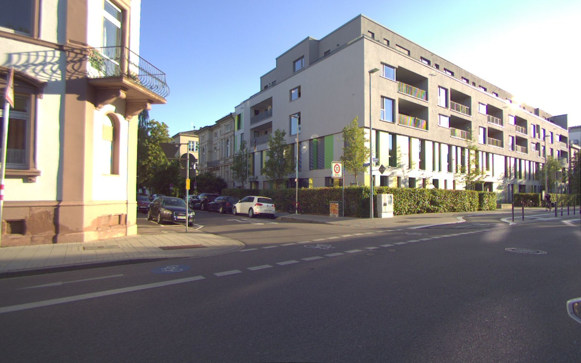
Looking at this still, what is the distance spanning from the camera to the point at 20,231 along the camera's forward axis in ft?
26.1

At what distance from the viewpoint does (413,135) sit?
28.9 metres

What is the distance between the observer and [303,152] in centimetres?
3074

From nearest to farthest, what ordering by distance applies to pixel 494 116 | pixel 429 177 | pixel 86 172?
pixel 86 172, pixel 429 177, pixel 494 116

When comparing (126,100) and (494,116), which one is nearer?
(126,100)

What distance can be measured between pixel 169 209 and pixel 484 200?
27.7 metres

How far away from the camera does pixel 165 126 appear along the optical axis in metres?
65.5

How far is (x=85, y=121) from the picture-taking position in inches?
353

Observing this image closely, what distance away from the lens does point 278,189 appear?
2519 cm

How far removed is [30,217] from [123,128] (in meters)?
3.86

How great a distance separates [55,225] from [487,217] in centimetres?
1942

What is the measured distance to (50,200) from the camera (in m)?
8.34

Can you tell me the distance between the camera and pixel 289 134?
32422mm

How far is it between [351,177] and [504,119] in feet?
103

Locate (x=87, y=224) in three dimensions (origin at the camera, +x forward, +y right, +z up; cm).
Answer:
(892, -614, -119)

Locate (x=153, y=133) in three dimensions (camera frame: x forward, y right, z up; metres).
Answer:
(65.47, -30.51, 10.52)

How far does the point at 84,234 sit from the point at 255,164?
30.4 metres

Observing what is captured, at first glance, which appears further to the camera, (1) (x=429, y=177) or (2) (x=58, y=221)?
(1) (x=429, y=177)

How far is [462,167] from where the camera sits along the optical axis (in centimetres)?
3005

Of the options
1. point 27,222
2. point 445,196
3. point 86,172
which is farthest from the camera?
point 445,196

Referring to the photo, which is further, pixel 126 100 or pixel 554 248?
pixel 126 100

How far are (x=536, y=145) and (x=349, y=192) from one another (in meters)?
49.8

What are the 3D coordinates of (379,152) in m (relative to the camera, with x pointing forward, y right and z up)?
(25.72, 7.52, 2.55)
